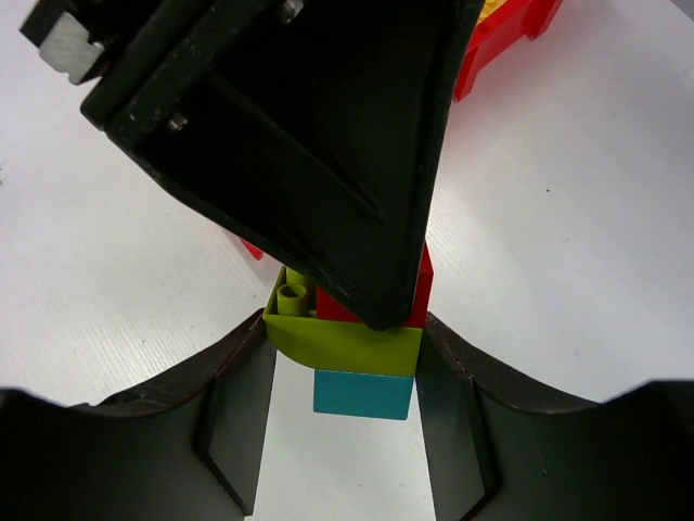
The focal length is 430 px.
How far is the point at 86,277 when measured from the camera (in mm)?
339

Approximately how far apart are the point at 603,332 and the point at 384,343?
0.840 feet

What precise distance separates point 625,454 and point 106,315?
0.36 m

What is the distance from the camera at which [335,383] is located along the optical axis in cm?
13.7

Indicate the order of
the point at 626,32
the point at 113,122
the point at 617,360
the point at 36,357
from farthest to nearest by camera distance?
1. the point at 626,32
2. the point at 36,357
3. the point at 617,360
4. the point at 113,122

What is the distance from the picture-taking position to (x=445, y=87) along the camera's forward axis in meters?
0.08

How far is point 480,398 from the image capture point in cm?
7.3

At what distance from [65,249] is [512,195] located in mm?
362

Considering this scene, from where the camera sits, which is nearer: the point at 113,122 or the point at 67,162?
the point at 113,122

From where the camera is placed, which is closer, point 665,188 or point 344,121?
point 344,121

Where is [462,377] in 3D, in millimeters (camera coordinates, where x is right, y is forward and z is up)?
(24, 85, -24)

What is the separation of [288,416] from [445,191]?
208 mm

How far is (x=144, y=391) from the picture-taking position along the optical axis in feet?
0.26

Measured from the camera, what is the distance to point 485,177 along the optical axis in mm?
339

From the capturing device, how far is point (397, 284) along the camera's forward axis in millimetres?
112

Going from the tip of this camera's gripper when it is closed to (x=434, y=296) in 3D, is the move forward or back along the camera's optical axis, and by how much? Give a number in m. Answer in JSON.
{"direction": "forward", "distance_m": 0.172}

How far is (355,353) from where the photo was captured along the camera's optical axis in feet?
0.43

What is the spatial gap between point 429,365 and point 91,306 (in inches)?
12.27

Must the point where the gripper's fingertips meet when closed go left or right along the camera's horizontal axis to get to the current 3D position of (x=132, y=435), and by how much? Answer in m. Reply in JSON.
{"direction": "left", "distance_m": 0.026}

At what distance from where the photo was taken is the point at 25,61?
1.265 ft

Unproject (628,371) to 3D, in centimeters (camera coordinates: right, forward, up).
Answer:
(20.4, 30.3, -8.1)

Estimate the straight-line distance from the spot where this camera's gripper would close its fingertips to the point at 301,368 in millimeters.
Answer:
179

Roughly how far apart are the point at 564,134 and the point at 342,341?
0.31 metres

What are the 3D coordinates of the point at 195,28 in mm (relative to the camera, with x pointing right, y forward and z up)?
(-22, 64, 35)

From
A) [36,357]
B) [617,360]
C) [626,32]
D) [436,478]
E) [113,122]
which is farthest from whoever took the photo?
[626,32]

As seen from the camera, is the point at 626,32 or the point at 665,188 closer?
the point at 665,188

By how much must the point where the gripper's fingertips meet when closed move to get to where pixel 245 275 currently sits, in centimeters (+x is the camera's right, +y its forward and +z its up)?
(-7.6, 18.3, 0.8)
